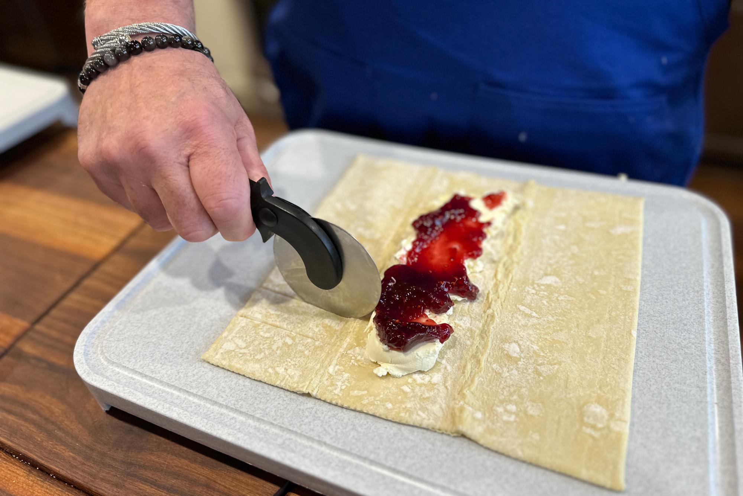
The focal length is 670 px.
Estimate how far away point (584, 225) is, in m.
0.476
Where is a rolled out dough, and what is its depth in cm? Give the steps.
Position in the image: (497, 340)
Edges: (247, 301), (633, 337)
Size in the image = √((633 − 247)² + (337 − 301)²) = 388 px
Physical size ≈ 23.8 cm
Depth = focal length × physical size / size in the image = 670 × 23.8 / 388 = 41.1 cm
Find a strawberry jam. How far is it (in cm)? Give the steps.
Position in the image: (431, 273)
Edges: (390, 348), (492, 193)
Size in the image = √((492 − 390)² + (348 − 193)²) = 186 px
Physical size ≈ 11.8 cm
Depth = focal length × physical size / size in the image = 670 × 11.8 / 186 = 42.5 cm
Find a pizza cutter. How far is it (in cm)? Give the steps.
Position in the image: (315, 256)
Edges: (250, 192), (372, 308)
Size in the image = √((372 − 250)² + (308 − 192)²) = 168 px
Physical size ≈ 10.1 cm
Depth = focal length × physical size / size in the image = 670 × 10.1 / 168 = 40.3 cm
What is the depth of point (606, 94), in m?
0.501
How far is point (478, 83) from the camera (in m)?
0.515
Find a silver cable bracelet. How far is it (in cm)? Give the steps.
Position in the image: (129, 46)
Edges: (83, 66), (190, 31)
Size in the image = √((190 − 83)² + (66 − 31)²) = 113 px
Physical size ≈ 6.6 cm
Depth = focal length × physical size / size in the image = 670 × 6.6 / 113 = 39.1 cm
